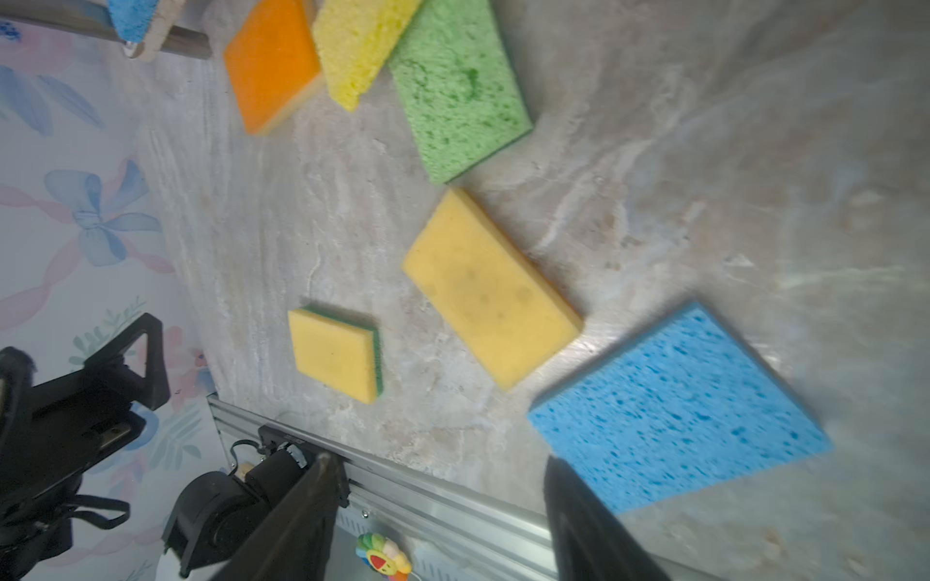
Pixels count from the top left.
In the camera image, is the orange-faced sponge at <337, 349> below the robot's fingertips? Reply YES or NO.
NO.
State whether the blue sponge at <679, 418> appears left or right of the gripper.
Confirmed: right.
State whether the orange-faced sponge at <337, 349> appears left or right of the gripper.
Confirmed: left.
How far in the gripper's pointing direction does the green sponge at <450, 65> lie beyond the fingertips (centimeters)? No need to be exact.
About 16 centimeters along the axis.
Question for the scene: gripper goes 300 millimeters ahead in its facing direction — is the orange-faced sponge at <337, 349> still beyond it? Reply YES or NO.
NO.
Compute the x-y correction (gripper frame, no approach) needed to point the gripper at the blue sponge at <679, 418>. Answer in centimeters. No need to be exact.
The sideways and vertical offset from the gripper's axis to the blue sponge at <679, 418> is 13 centimeters to the right and 5 centimeters down.
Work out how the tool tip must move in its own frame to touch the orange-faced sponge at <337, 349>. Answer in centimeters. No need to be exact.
Move the gripper 10 centimeters to the left, 10 centimeters down and 20 centimeters forward.
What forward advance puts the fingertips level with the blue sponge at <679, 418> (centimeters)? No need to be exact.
Still 6 centimeters.
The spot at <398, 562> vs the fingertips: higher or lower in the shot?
The spot at <398, 562> is lower in the shot.
